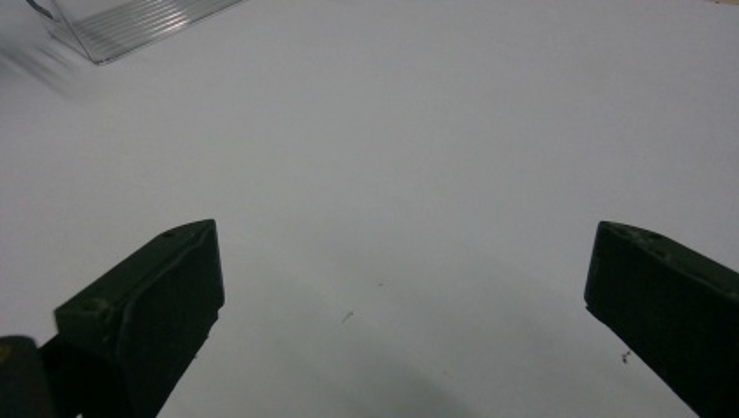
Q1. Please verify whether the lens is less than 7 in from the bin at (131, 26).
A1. no

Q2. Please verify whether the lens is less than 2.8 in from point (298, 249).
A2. no

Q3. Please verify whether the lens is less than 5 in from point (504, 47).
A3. no

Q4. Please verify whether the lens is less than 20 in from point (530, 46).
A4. yes

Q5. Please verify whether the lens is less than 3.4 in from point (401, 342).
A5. no

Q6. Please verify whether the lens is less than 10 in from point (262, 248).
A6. yes

